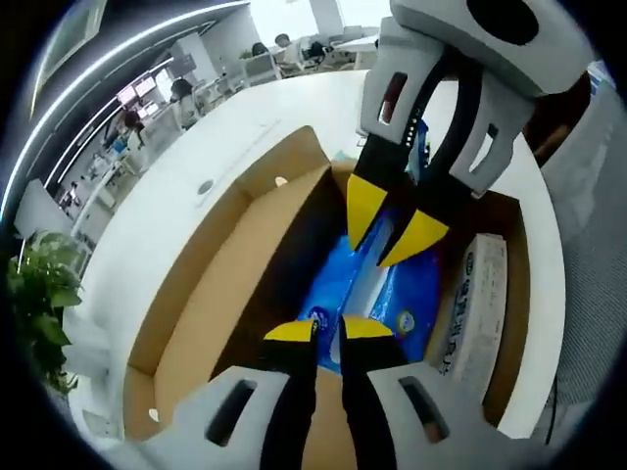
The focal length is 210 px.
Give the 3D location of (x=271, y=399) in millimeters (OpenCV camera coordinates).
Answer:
(-14, 49, 42)

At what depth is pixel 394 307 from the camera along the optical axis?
0.367 ft

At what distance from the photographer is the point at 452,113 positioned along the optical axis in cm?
32.8

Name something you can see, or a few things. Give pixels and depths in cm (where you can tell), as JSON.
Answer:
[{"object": "open cardboard shoe box", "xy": [211, 294]}, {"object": "long white carton", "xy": [476, 303], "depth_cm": 9.5}, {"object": "table", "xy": [235, 127], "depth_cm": 51.0}]

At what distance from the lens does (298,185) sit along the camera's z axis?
0.17 meters

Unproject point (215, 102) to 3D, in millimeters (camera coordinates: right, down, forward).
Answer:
(-2163, -2523, 3208)

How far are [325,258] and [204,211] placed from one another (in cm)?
26.1

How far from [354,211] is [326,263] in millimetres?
54

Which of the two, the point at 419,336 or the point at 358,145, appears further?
the point at 358,145

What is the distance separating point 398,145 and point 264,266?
3.84 inches

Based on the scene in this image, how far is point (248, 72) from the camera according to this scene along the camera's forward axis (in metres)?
2.09

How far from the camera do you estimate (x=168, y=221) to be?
1.084ft

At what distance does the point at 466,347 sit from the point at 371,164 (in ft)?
0.38

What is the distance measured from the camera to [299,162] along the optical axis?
18.1 centimetres

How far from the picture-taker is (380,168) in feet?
0.31

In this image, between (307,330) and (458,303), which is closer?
(307,330)

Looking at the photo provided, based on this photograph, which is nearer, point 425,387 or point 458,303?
point 425,387

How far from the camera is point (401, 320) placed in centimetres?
11.2
